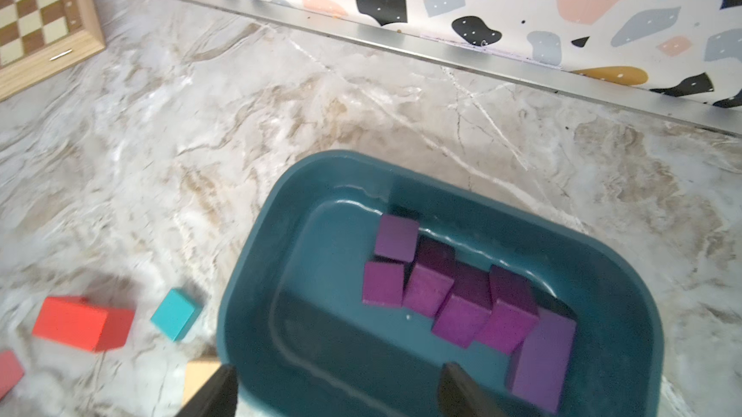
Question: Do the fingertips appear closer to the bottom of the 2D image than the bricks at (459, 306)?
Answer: yes

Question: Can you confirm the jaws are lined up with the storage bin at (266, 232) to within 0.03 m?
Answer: no

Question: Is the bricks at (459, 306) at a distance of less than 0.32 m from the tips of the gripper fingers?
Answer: yes

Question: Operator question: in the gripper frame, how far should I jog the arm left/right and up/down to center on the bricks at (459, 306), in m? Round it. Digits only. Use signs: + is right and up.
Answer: (0.08, -0.06)

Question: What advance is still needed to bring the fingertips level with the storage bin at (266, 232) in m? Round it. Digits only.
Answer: 0.11

